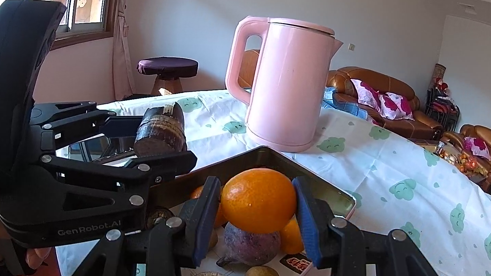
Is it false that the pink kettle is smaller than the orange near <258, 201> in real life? yes
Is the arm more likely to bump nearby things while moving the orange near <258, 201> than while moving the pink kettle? no
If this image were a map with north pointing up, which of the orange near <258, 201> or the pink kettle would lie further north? the pink kettle
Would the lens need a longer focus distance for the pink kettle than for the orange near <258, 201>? yes
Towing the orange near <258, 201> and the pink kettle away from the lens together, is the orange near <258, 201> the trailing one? yes
